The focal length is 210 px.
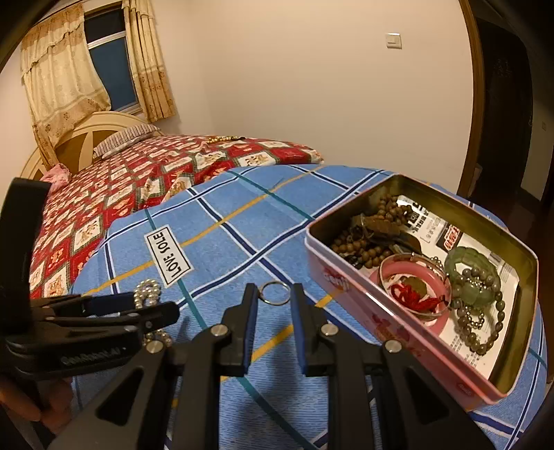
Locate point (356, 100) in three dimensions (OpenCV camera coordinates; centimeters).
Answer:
(51.2, -80.8, 99.4)

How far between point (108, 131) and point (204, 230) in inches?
81.09

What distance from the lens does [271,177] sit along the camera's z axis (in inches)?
12.40

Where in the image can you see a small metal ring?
(274, 292)

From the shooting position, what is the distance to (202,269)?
0.209m

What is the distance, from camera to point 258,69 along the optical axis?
1.274 meters

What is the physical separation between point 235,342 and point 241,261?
0.138 meters

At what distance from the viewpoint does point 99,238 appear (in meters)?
0.301

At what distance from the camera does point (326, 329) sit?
0.079 metres

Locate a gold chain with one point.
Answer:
(225, 139)

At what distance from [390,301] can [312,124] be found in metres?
1.482

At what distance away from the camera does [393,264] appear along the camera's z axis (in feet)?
0.535

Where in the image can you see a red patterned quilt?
[121,187]

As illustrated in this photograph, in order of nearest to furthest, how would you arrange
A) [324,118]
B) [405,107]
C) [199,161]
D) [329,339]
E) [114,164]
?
[329,339] → [199,161] → [405,107] → [114,164] → [324,118]

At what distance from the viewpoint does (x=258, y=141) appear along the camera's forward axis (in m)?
0.596

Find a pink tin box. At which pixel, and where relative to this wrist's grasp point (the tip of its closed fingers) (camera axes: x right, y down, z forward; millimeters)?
(391,311), offset (71, 9, -23)

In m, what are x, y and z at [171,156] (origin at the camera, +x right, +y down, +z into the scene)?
(-0.321, -0.259, 0.598)

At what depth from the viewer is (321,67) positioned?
0.989m

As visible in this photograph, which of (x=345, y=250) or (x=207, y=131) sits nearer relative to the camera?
(x=345, y=250)

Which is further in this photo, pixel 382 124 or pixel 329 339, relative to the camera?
pixel 382 124

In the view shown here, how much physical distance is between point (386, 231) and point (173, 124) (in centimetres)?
242.0
